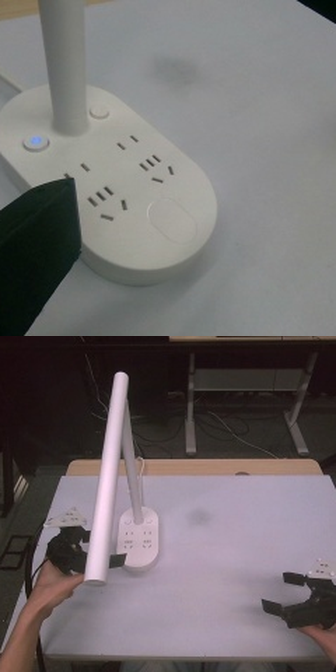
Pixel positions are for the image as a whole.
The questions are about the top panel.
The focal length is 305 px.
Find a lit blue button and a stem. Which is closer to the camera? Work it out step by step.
Lit blue button: at (35, 143), depth ≈ 20.2 cm
Stem: at (63, 63), depth ≈ 17.2 cm
Comparison: 17.2 < 20.2
Answer: stem
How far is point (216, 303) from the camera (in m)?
0.202
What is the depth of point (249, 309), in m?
0.205
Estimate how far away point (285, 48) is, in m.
0.444
